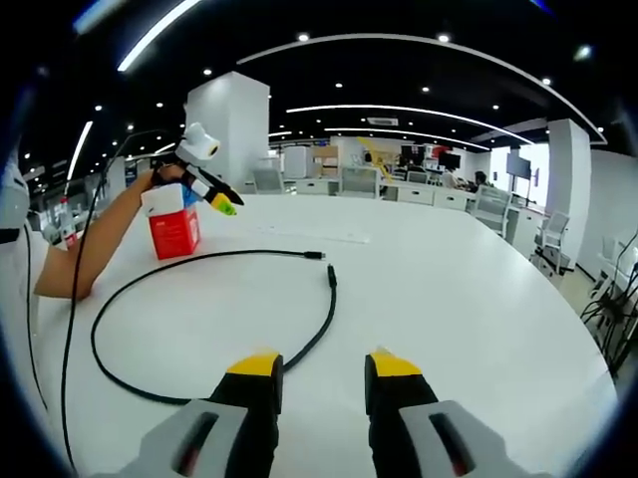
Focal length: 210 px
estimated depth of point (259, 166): 2.38 meters
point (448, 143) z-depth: 4.74 meters
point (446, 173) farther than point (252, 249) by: 3.25 meters
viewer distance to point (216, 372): 0.14 meters
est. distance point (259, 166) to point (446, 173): 3.65 meters
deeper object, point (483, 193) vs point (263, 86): point (263, 86)
